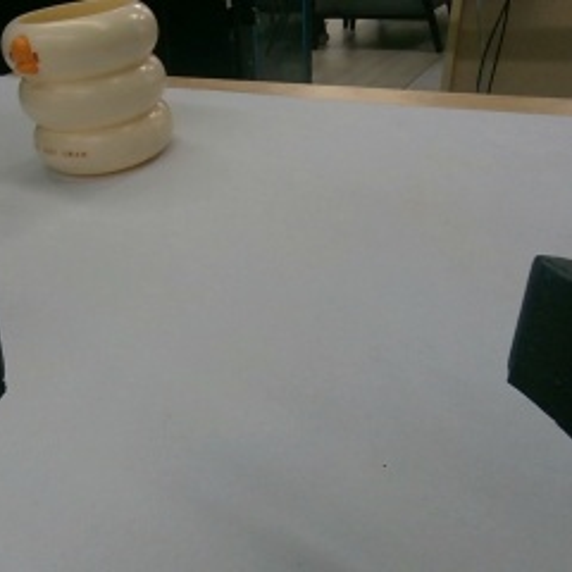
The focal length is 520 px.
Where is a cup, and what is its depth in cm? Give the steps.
Pixel: (94, 91)
Opposite edges: (19, 99), (165, 75)
Apparent size = sqrt((165 - 19)^2 + (99 - 75)^2) = 148 px
Physical size: about 9.8 cm
Distance = focal length * physical size / apparent size = 520 * 9.8 / 148 = 34.4 cm
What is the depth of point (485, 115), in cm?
36.6
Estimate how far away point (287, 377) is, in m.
0.19
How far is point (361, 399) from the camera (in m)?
0.18
